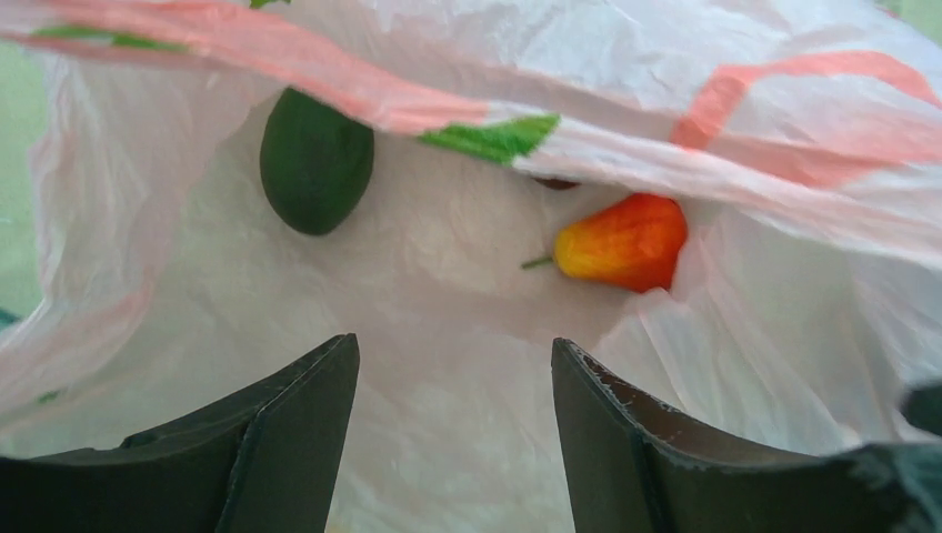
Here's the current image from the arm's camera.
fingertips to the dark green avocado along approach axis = 0.115 metres
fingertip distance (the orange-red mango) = 0.150 metres
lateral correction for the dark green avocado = Left
